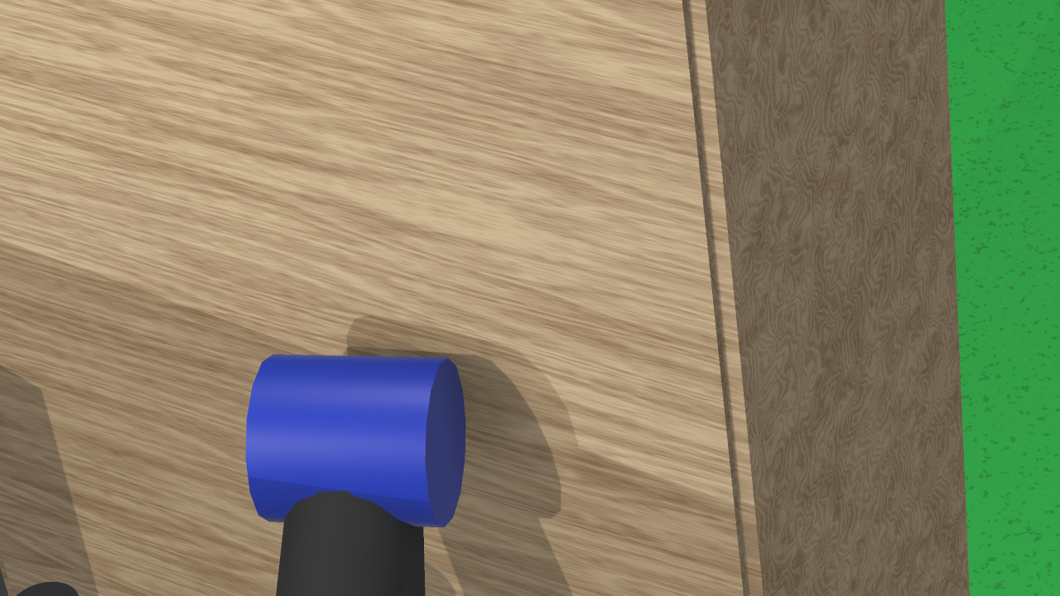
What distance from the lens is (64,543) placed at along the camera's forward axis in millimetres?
1586

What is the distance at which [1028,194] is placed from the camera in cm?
315.7

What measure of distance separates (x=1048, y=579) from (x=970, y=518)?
108 mm

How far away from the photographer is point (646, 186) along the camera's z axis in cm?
120.0

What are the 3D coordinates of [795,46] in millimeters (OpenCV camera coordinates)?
(107, -101, 1209)

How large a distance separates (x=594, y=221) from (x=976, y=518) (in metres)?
1.602

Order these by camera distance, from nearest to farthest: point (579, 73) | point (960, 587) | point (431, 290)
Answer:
point (579, 73) → point (431, 290) → point (960, 587)

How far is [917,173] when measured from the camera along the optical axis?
1.351 m

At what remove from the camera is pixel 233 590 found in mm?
1527

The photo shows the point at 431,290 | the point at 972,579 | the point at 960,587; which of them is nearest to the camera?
the point at 431,290

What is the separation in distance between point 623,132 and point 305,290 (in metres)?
0.224

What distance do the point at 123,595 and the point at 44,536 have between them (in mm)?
54

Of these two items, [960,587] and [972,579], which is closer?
[960,587]

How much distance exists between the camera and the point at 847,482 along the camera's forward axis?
136.6 centimetres

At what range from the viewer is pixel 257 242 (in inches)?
53.25

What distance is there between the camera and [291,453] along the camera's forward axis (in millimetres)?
1281

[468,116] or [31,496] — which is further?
[31,496]

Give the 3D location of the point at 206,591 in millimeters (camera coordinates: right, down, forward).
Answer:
(-166, 151, 1540)

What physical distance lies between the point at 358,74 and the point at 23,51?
0.636ft

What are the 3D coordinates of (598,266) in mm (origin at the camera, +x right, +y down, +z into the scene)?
(28, -13, 1242)

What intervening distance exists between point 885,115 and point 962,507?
28.0 cm

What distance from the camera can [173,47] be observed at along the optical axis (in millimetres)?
1305

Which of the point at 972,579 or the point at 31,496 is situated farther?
the point at 972,579
